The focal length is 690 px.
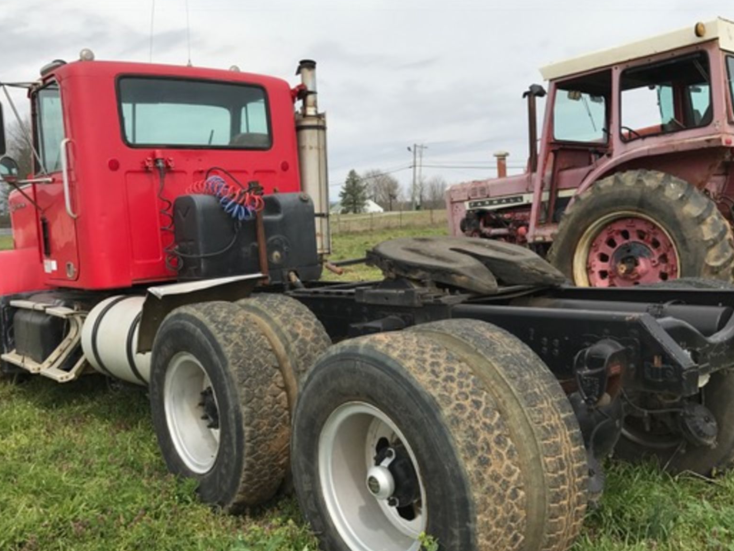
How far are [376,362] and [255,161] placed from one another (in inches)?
127

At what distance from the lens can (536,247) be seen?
7349mm

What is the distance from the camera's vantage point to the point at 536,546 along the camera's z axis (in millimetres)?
2058

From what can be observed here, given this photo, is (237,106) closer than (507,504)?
No

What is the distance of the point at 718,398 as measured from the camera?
298cm

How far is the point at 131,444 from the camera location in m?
4.16

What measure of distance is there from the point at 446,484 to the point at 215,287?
2.24 meters

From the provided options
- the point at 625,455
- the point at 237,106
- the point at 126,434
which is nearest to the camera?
the point at 625,455

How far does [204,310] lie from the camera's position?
132 inches

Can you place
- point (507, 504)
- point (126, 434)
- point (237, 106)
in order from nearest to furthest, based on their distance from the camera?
point (507, 504) → point (126, 434) → point (237, 106)

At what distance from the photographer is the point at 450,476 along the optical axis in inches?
79.0

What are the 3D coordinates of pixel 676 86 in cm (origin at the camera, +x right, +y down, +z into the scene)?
(303, -186, 680)

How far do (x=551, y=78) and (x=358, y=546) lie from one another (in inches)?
224

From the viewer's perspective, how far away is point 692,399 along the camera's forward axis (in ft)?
9.99

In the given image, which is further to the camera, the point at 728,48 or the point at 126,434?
the point at 728,48

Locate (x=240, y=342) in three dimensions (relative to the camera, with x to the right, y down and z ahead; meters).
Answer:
(-0.56, 0.30, 3.11)

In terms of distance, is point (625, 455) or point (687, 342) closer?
point (687, 342)

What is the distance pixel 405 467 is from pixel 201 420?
166 cm

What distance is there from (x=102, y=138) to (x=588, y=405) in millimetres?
3539

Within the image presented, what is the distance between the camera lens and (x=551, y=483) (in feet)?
6.69

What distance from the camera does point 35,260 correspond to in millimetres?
5799

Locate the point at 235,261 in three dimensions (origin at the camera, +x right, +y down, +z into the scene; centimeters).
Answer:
(-84, -8, 442)

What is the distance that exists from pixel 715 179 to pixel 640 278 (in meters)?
1.43
